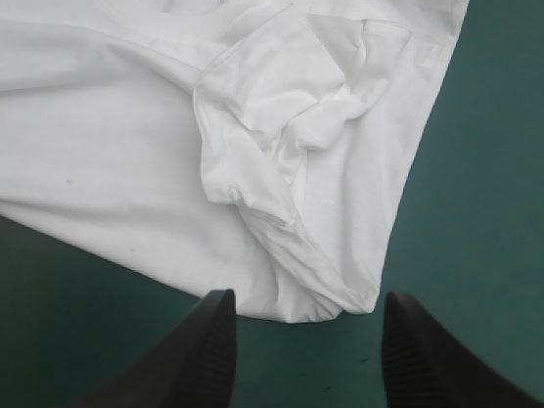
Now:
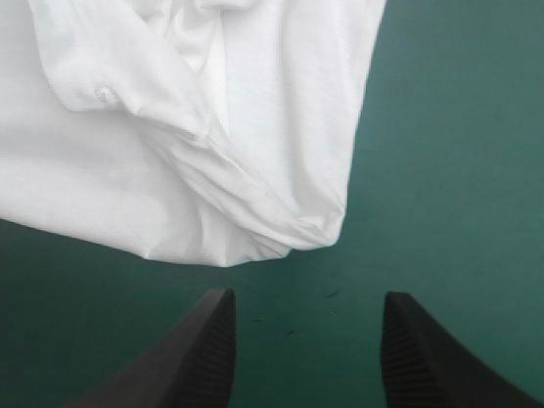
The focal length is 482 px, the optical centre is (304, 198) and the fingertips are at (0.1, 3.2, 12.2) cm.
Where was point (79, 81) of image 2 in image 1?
[219, 183]
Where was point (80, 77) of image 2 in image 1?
[220, 181]
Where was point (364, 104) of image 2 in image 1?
[397, 219]
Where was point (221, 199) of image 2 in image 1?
[296, 267]
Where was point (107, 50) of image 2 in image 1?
[238, 166]
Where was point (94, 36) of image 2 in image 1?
[232, 158]
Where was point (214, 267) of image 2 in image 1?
[281, 323]
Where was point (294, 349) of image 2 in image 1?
[331, 401]
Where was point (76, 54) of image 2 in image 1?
[220, 167]
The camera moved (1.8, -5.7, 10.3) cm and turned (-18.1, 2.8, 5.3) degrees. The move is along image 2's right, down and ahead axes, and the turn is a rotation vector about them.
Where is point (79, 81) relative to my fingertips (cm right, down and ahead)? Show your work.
Same point in image 1: (219, 183)
Lens distortion: small
With the camera's turn undone = (219, 183) rotated by (18.1, -2.8, -5.3) degrees = (180, 33)
Parallax in x = 180 - 79 = 101 px
Pixels from centre = 180 - 304 = -124 px
Depth = (focal length · move right - pixels from centre · move ahead) / parallax = (482 · 1.8 - (-124) · 10.3) / 101 = (867.6 - (-1277.2)) / 101 = 2144.8 / 101 = 21.2 cm
Right of the camera ≈ -9.8 cm
Down from the camera ≈ -5.1 cm
Offset = (right, down, depth) - fingertips = (-9.8, -5.1, 21.2) - (0.1, 3.2, 12.2) = (-9.9, -8.3, 9.0) cm
Between the fingers? no
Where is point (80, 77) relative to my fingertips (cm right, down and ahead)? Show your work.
Same point in image 1: (220, 181)
Lens distortion: small
With the camera's turn undone = (220, 181) rotated by (18.1, -2.8, -5.3) degrees = (181, 30)
Parallax in x = 181 - 80 = 101 px
Pixels from centre = 181 - 304 = -123 px
Depth = (focal length · move right - pixels from centre · move ahead) / parallax = (482 · 1.8 - (-123) · 10.3) / 101 = (867.6 - (-1266.9)) / 101 = 2134.5 / 101 = 21.1 cm
Right of the camera ≈ -9.7 cm
Down from the camera ≈ -5.3 cm
Offset = (right, down, depth) - fingertips = (-9.7, -5.3, 21.1) - (0.1, 3.2, 12.2) = (-9.8, -8.5, 8.9) cm
Between the fingers? no
